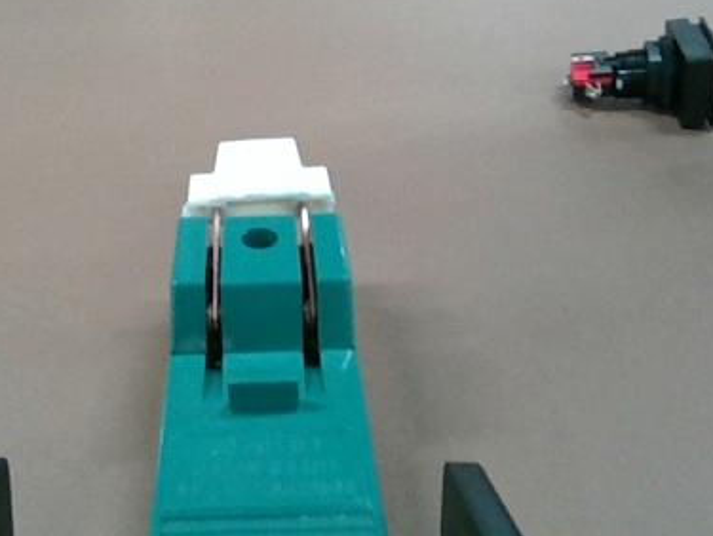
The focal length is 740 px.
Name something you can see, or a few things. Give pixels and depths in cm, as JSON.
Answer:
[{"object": "load switch", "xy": [269, 485], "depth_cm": 14.1}]

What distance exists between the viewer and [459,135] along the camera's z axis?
1.058 feet

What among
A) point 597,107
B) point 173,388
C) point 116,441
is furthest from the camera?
point 597,107

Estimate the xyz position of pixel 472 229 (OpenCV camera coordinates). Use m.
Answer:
(0.040, -0.014, 0.267)

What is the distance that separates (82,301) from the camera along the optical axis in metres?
0.225

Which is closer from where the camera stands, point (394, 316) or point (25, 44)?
point (394, 316)

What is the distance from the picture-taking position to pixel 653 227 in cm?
27.4

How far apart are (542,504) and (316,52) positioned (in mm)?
282

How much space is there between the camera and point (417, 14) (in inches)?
17.52

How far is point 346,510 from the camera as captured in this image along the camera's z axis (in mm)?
139

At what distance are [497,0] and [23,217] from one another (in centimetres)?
33.2

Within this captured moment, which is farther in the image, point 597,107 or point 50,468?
point 597,107

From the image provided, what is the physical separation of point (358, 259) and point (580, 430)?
0.089m

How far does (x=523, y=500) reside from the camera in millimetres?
179

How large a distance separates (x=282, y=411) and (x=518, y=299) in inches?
4.21

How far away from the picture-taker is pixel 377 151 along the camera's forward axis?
30.9 centimetres

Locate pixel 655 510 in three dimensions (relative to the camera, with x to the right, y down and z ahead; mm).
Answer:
(68, 55, 180)

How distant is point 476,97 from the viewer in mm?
353
